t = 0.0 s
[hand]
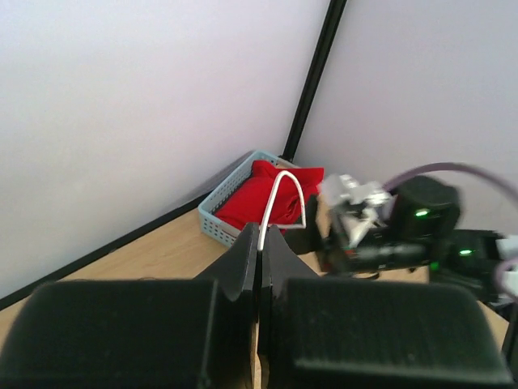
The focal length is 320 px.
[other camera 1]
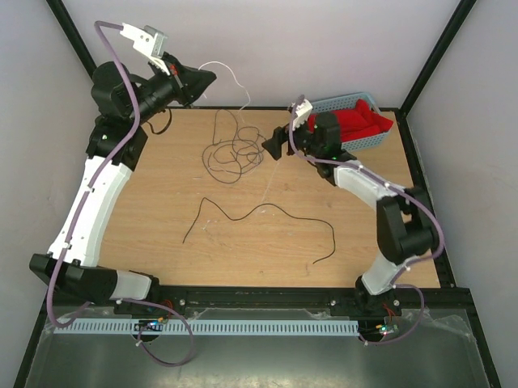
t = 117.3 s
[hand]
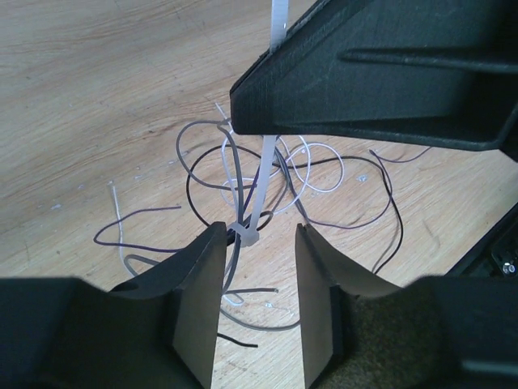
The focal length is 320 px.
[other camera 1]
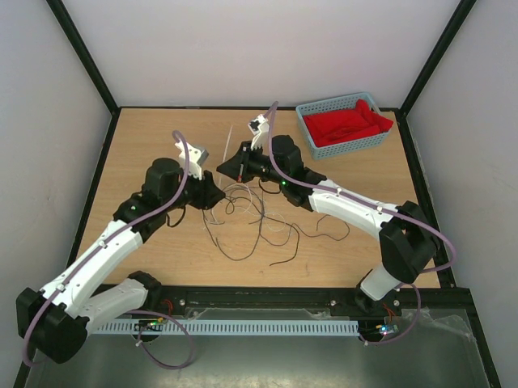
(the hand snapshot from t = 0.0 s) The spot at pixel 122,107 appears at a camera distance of 51.8 cm.
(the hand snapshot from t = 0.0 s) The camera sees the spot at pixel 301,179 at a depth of 81.9 cm.
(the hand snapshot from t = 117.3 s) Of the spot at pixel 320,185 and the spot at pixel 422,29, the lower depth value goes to the spot at pixel 422,29.
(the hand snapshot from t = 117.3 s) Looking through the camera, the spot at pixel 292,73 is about 9.0 cm away.
